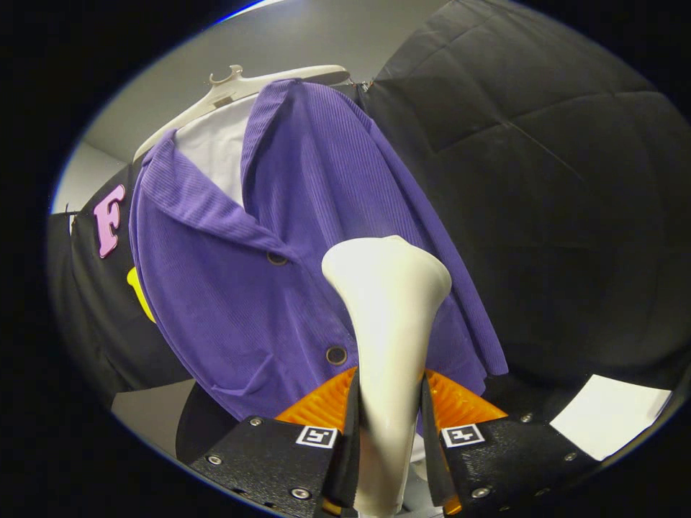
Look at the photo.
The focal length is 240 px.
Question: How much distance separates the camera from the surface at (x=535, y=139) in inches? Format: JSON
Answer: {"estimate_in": 13.4}

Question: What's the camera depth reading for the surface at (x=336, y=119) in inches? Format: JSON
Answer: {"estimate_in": 9.0}

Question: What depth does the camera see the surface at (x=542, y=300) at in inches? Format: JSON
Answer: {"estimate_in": 18.9}

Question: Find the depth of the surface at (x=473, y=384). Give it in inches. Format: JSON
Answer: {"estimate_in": 9.0}

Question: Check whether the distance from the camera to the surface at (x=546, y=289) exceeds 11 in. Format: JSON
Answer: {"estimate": true}

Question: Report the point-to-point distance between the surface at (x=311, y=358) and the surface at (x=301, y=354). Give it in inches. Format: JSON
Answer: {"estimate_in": 0.6}

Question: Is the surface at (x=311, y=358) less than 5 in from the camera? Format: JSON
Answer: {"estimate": false}

